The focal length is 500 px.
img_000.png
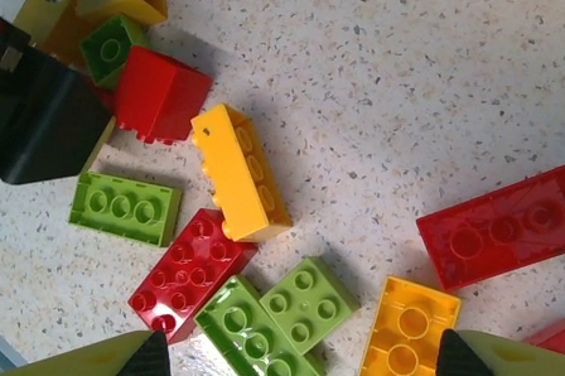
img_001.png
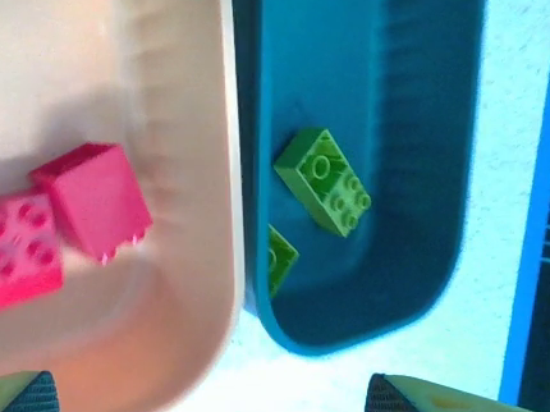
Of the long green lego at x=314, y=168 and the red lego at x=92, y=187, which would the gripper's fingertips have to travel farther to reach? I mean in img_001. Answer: long green lego
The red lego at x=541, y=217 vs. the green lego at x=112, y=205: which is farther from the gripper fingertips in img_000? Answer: green lego
